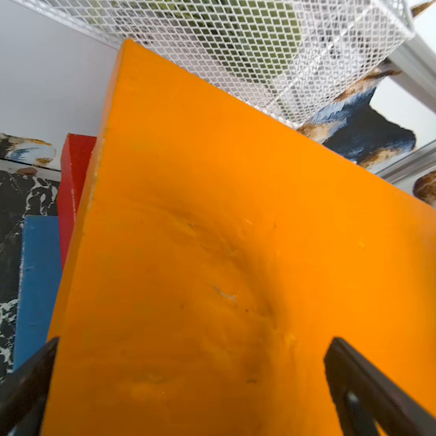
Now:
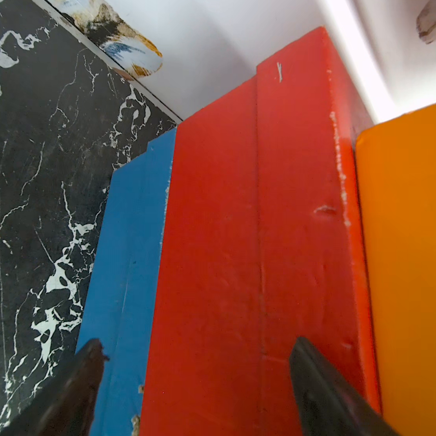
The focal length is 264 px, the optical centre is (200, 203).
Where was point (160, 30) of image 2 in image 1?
[37, 130]
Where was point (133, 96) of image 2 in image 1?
[37, 184]
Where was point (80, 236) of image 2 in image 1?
[6, 311]
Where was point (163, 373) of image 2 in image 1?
hidden
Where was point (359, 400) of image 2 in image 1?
on the gripper
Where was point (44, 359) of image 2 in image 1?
out of view
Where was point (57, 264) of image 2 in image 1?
out of view
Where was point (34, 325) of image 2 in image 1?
out of view
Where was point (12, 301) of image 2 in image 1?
out of view
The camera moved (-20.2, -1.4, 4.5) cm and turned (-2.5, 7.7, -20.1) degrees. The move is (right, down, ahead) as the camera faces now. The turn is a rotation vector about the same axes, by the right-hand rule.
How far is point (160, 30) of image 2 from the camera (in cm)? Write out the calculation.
Same point in image 1: (37, 130)
Lens distortion: small, but non-square pixels can throw off triangulation
Estimated depth ≈ 32.6 cm
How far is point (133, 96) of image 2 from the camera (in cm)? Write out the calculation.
Same point in image 1: (37, 184)
Lens distortion: small, but non-square pixels can throw off triangulation
Estimated depth ≈ 34.1 cm
